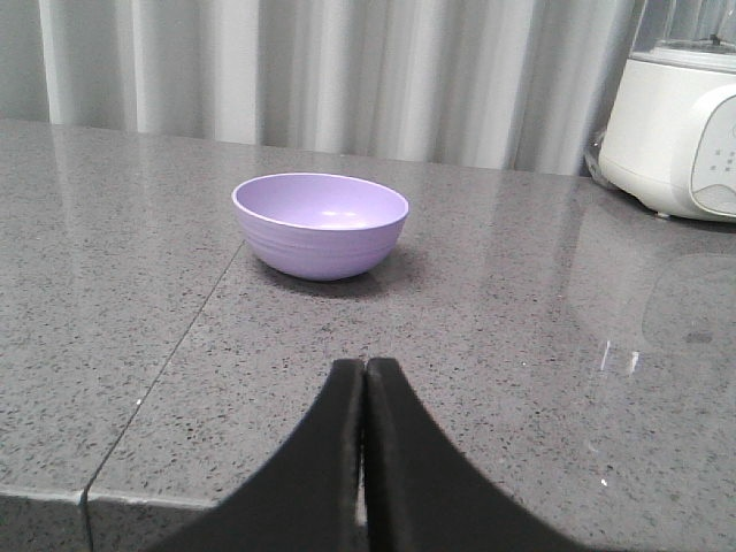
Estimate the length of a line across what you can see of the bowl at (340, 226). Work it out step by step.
Real span ≈ 11.7 cm
Opposite edges: (240, 226), (403, 226)
Span in the image = 403 - 240 = 163 px
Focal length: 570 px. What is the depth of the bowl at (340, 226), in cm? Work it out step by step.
Distance from the camera = focal length · real span / span in the image = 570 · 11.7 / 163 = 40.9 cm
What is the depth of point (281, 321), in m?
0.38
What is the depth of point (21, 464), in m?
0.25
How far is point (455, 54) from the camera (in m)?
0.81
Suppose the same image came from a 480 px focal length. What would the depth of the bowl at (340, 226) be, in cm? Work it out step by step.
Distance from the camera = focal length · real span / span in the image = 480 · 11.7 / 163 = 34.5 cm
